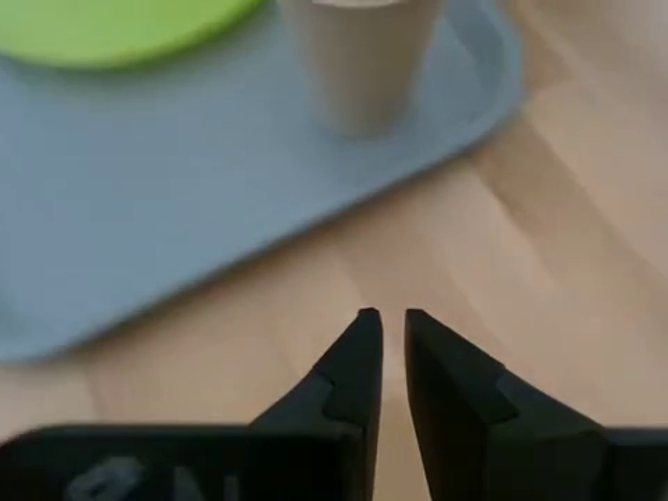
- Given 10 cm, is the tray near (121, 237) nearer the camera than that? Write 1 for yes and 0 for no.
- 0
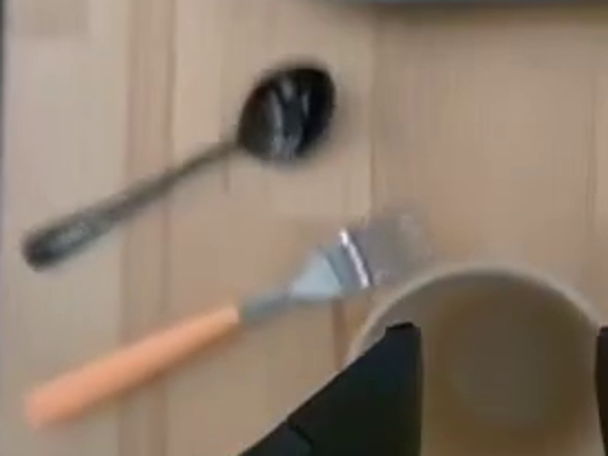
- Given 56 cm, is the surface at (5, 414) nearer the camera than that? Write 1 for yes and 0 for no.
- 1
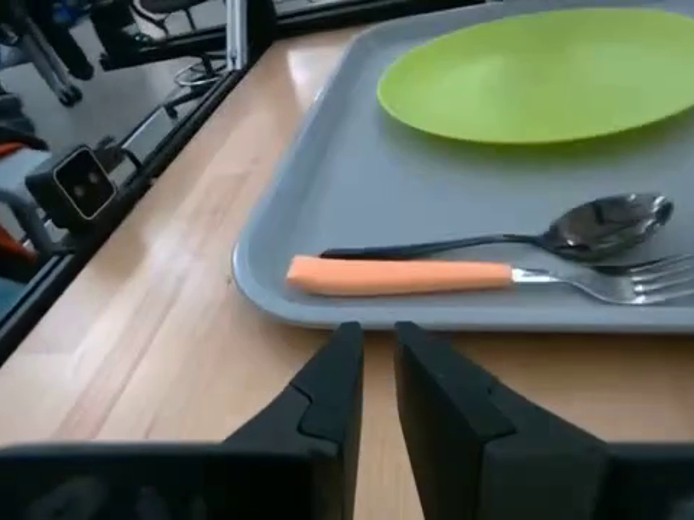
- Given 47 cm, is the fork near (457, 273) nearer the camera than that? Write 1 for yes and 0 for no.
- 1
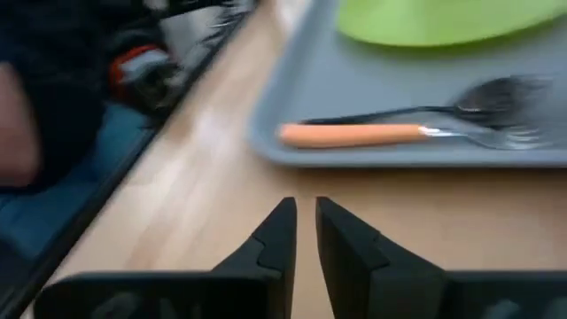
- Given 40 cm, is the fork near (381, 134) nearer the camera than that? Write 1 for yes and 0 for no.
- 1
